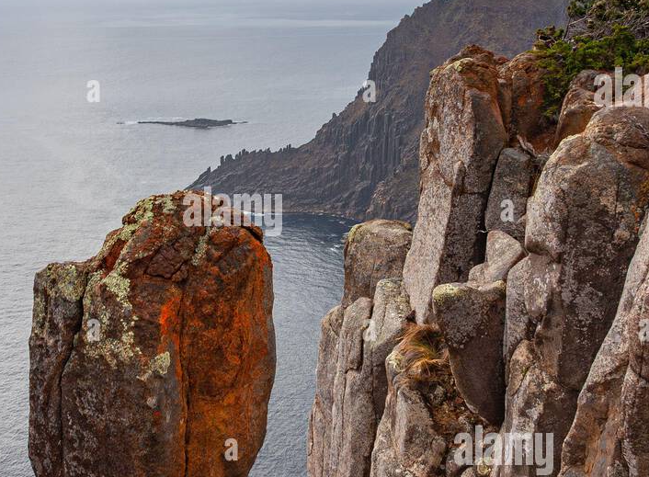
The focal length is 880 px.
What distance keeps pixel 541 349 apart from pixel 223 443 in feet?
30.8

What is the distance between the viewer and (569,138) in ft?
78.8

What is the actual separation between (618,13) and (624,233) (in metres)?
18.7

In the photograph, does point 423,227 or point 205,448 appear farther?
point 423,227

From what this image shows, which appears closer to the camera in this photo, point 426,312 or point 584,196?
point 584,196

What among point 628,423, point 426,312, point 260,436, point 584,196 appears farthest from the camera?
point 426,312

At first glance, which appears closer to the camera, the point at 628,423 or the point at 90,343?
the point at 628,423

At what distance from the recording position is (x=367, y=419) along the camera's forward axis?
33229 millimetres

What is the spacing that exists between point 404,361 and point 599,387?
10986 millimetres

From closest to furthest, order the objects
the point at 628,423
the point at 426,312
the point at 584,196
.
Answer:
the point at 628,423 → the point at 584,196 → the point at 426,312

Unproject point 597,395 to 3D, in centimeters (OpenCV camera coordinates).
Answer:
(584, 339, 1957)

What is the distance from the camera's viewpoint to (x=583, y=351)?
75.6 ft

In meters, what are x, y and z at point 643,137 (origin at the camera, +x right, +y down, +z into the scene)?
(7.97, -2.53, 23.13)

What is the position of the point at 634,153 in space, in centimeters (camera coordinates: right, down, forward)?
(769, -213, 2295)

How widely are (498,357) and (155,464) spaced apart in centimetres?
1045

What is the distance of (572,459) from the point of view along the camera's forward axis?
66.6 ft

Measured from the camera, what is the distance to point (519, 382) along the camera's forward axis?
79.9 feet

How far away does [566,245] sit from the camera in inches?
906

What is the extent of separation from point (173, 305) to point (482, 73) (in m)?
14.6

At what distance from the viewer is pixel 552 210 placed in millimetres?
23187

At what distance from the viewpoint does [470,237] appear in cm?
3196

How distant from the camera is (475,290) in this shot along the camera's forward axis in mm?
26652

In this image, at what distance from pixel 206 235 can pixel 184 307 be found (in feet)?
7.25
